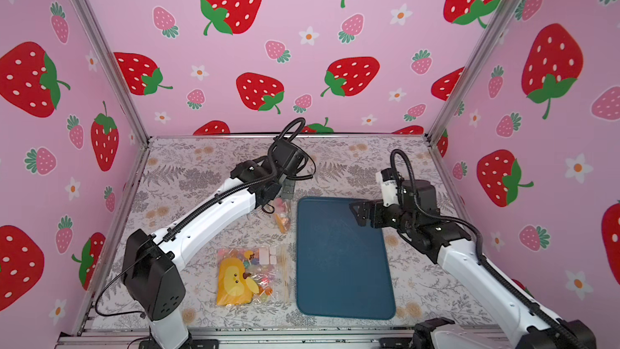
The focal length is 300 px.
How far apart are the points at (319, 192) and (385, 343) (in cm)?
48.9
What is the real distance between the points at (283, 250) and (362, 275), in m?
0.241
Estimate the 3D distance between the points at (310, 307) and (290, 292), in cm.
6.7
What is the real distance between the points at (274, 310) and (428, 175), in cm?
74.0
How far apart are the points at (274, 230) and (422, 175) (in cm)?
59.7
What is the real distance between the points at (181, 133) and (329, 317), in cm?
89.2
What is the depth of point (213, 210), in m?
0.507
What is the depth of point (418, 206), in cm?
62.4
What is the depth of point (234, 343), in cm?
78.7
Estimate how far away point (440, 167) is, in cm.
121.1
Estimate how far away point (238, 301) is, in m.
0.828
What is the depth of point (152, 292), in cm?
44.8
